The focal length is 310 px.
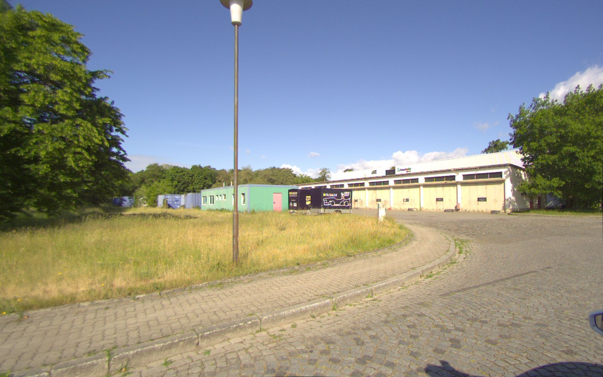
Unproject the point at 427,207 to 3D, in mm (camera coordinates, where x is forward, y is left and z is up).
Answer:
(46046, -18457, -2338)

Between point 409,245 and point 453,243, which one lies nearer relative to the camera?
point 409,245

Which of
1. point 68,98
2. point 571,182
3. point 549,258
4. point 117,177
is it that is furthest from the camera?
point 571,182

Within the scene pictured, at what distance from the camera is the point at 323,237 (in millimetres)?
8944

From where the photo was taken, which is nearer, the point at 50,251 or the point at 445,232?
the point at 50,251

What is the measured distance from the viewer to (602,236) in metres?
12.1

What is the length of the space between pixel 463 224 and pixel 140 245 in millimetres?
16751

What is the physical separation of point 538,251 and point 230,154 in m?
9.13

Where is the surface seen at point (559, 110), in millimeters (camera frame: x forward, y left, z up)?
(32249, -26704, 8046)

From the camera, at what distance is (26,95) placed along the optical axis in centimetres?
1172

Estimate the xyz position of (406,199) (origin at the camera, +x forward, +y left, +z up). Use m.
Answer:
(49.33, -16.39, -1.43)

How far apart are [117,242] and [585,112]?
143 ft

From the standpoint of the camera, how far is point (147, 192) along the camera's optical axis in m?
63.0

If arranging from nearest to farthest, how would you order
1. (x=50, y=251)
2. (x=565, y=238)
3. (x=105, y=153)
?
1. (x=50, y=251)
2. (x=565, y=238)
3. (x=105, y=153)

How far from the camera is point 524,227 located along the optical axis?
15.7 m

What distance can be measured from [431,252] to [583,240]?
6.85m

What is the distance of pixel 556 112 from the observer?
33809mm

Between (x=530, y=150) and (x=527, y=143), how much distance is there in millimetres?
1026

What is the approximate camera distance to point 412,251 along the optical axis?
8.49 meters

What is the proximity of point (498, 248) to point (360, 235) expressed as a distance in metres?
4.38

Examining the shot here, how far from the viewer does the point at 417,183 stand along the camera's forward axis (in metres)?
47.6

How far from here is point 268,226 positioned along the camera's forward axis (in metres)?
13.6

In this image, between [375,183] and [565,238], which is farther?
[375,183]
